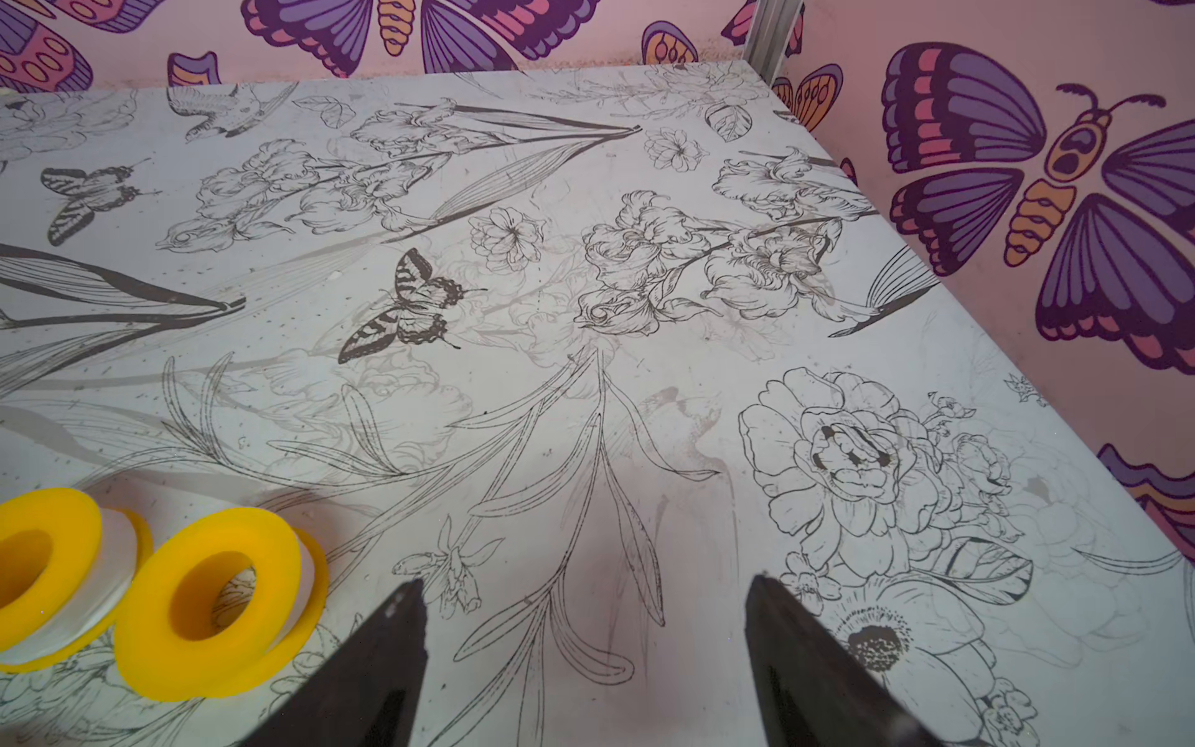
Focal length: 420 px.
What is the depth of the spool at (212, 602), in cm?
15.1
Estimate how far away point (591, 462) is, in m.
0.211
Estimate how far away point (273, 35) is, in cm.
40.5
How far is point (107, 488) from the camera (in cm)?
19.3
